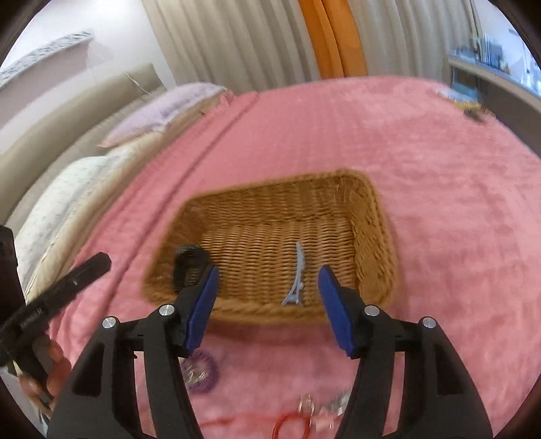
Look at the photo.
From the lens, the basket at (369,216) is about 0.208 m away.
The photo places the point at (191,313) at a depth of 0.078 m.
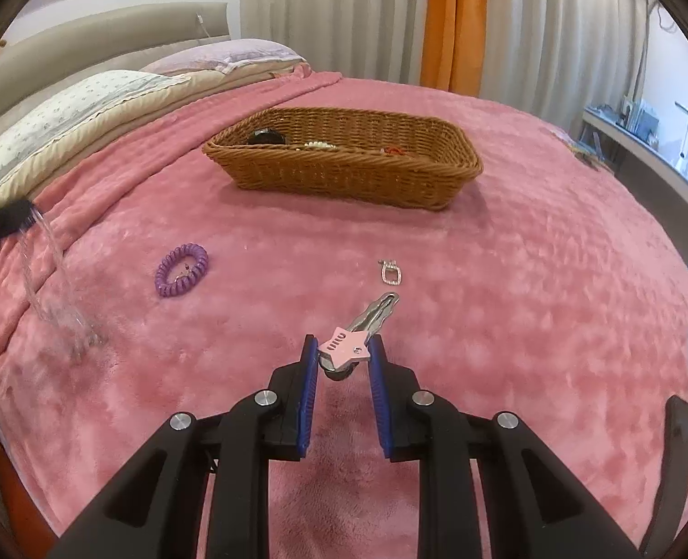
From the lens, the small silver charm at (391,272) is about 0.204 m away.
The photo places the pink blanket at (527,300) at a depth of 0.185 m.
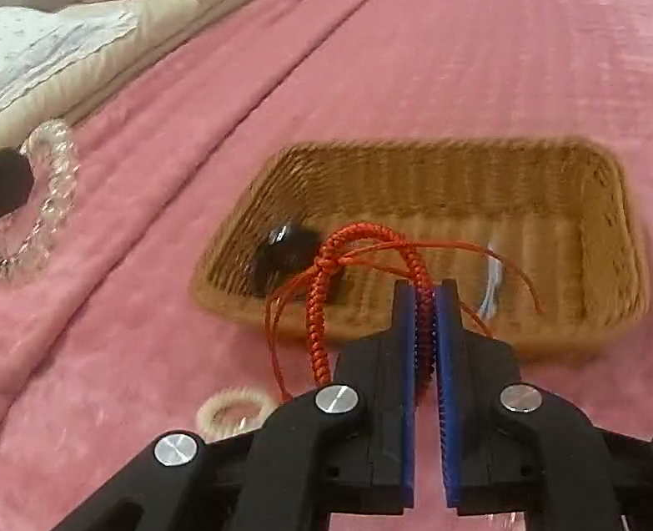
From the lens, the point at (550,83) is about 0.536 m away.
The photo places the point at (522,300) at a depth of 0.327 m.
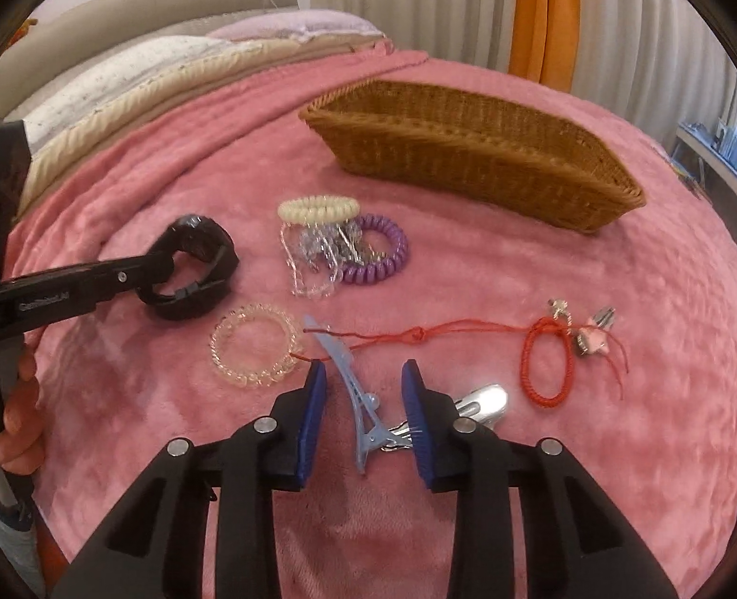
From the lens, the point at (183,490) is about 0.048 m away.
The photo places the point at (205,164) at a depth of 0.273 m.
